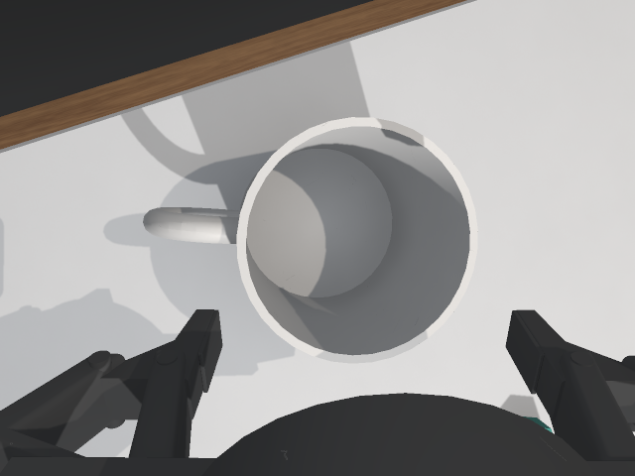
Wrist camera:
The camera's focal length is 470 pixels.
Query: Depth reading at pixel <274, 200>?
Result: 24.4 centimetres
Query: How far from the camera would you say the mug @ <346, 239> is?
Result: 25.2 centimetres
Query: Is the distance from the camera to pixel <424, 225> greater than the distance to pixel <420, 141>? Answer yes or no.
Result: yes
